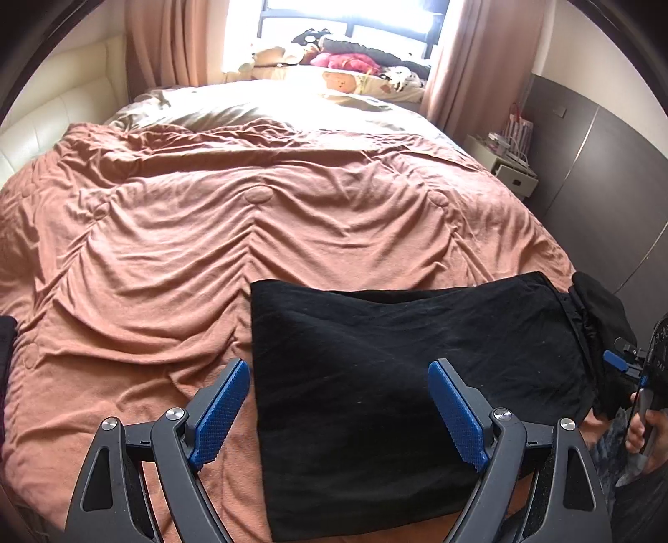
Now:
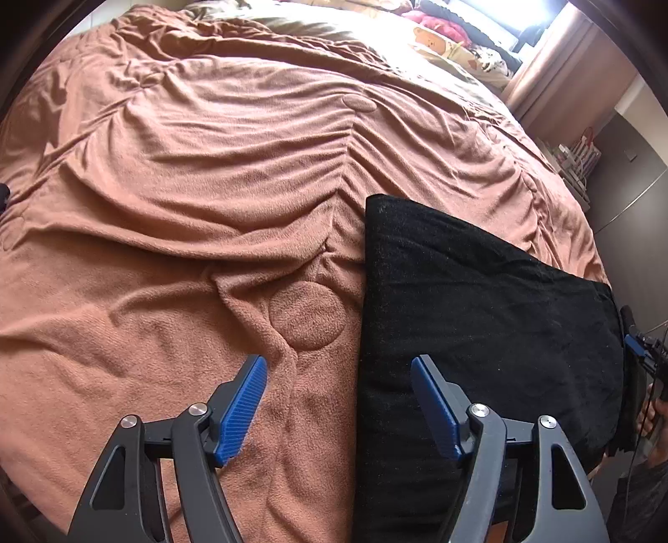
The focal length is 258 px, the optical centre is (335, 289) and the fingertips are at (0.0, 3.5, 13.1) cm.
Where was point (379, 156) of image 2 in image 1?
[274, 244]
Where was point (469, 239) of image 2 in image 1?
[327, 301]
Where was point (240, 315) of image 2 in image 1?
[187, 394]
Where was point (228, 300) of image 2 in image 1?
[178, 386]
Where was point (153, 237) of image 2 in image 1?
[131, 354]
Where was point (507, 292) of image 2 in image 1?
[378, 338]
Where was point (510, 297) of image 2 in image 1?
[382, 342]
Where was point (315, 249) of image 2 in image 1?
[224, 343]
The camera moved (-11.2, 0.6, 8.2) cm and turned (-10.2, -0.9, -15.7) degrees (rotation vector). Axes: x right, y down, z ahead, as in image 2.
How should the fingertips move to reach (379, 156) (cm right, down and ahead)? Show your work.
Same point in image 1: (274, 244)
Lens distortion: too large to triangulate
Depth by eye ≈ 28.6 cm
Right of the camera ≈ 5.5 cm
Down from the camera ≈ -16.5 cm
Offset = (right, down, depth) - fingertips = (5.5, -16.5, 28.6) - (0.0, 3.5, 13.1) = (5.5, -20.0, 15.5) cm
Between the fingers? no
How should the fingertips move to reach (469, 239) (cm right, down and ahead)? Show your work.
Same point in image 1: (327, 301)
Lens distortion: too large to triangulate
Depth by eye ≈ 21.1 cm
Right of the camera ≈ 12.3 cm
Down from the camera ≈ -4.6 cm
Offset = (right, down, depth) - fingertips = (12.3, -4.6, 21.1) - (0.0, 3.5, 13.1) = (12.3, -8.1, 8.0) cm
Between the fingers? no
